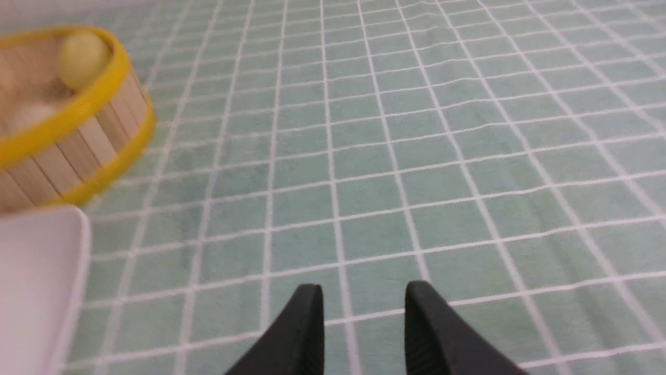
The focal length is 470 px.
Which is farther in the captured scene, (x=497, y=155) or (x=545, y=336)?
(x=497, y=155)

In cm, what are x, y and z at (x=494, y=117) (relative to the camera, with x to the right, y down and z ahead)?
(12.3, -6.4, 38.3)

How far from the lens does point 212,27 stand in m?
0.617

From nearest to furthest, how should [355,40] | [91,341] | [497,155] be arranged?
1. [91,341]
2. [497,155]
3. [355,40]

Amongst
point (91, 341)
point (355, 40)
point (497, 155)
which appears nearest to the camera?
point (91, 341)

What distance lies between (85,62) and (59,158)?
12.9cm

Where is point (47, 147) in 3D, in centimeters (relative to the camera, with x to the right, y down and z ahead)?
(-21.7, -3.6, 34.8)

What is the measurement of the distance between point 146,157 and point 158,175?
35 millimetres

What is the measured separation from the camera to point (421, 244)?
0.293 metres

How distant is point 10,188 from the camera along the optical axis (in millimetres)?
348

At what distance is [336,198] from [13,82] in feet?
1.291

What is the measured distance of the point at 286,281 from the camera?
11.43 inches

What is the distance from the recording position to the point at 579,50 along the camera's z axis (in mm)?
448

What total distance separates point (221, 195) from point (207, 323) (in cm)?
11.3

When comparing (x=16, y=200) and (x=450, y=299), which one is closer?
(x=450, y=299)

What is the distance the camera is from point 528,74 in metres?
0.427

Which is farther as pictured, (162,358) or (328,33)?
(328,33)

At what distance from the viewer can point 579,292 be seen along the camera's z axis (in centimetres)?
24.9

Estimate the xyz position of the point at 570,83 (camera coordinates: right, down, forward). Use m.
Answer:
(0.194, -0.096, 0.406)

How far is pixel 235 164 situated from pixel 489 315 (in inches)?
9.23

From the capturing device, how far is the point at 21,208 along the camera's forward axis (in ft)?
1.178

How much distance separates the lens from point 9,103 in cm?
47.3

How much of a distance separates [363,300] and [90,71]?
1.152 feet
